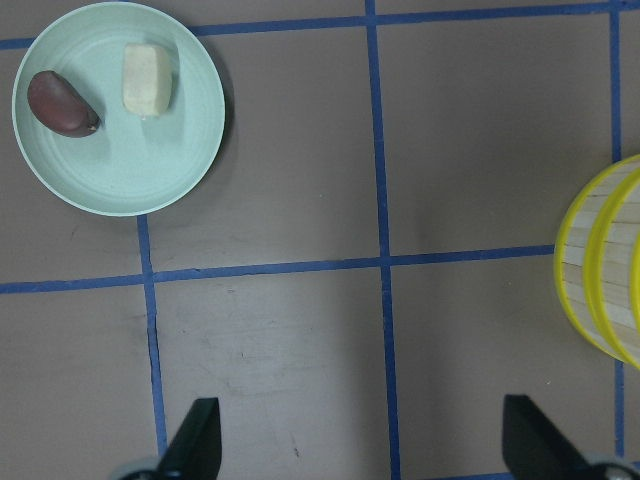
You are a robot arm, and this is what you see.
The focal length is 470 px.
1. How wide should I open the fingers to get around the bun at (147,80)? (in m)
Roughly 0.042 m.
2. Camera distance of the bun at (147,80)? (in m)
Roughly 0.429 m.
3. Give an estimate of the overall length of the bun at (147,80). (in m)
Roughly 0.063 m.
